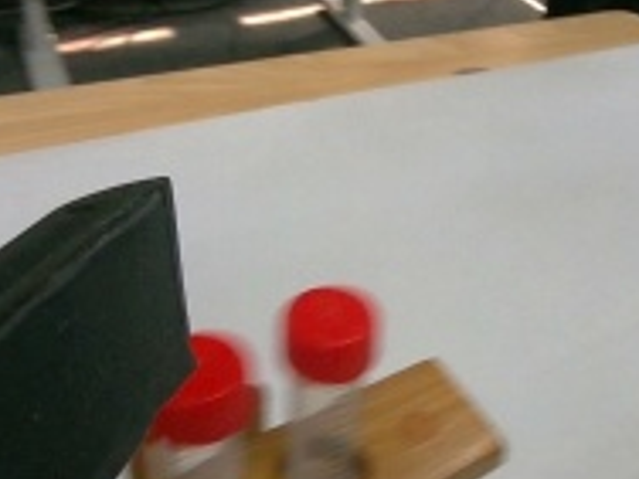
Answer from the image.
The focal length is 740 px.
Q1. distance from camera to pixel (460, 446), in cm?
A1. 19.0 cm from the camera.

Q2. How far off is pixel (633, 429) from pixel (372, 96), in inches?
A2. I'd say 11.0 in.

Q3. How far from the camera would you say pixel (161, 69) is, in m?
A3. I'd say 1.738 m.

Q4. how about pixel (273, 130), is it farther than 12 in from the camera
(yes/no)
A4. Yes

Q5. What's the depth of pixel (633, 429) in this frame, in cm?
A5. It's 29.4 cm away.

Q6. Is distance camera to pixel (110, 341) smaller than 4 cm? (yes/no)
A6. No

